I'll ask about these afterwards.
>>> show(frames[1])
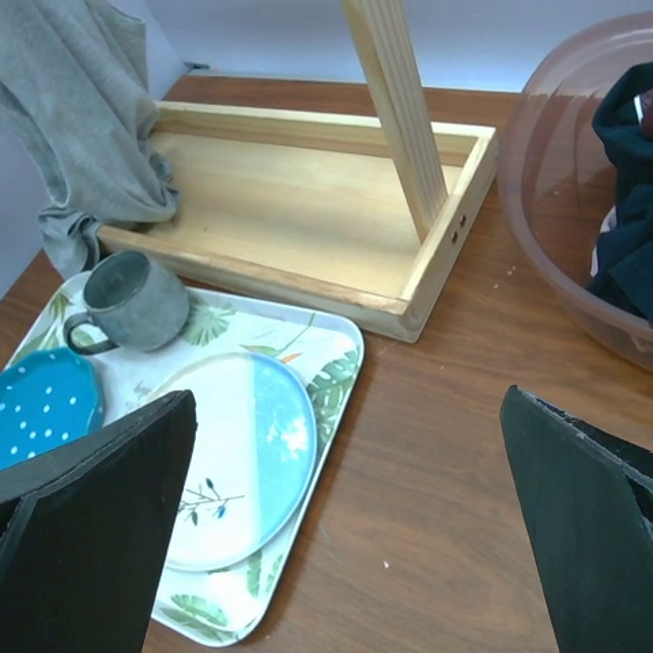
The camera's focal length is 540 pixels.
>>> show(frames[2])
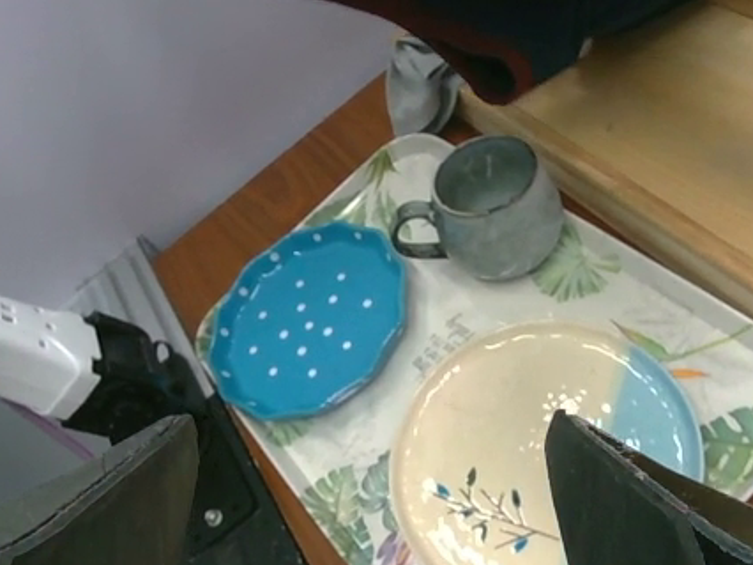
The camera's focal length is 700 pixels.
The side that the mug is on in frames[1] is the left.
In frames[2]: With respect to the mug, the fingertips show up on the left side of the frame.
